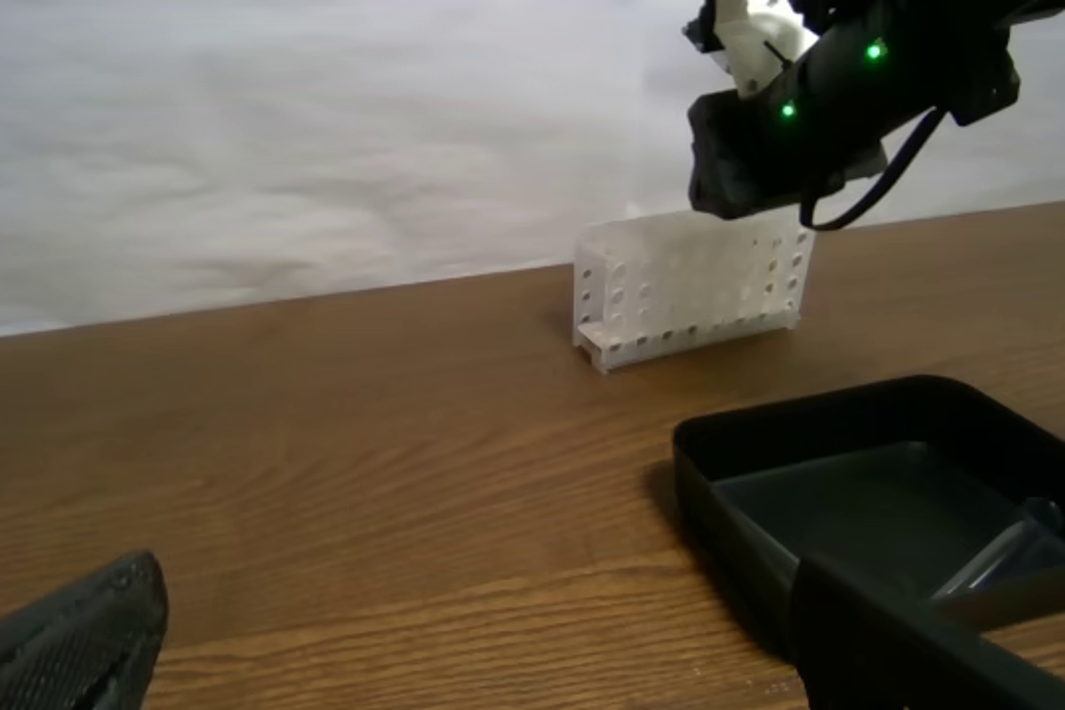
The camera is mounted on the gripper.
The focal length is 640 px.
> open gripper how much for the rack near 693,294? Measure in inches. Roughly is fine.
4
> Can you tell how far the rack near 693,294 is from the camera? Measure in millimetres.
481
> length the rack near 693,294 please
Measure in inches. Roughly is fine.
7
